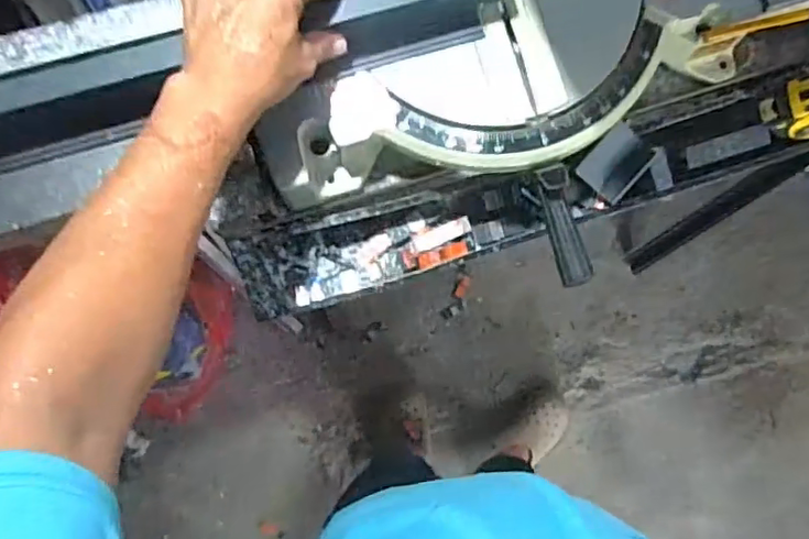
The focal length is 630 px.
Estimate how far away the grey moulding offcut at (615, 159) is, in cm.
62.2
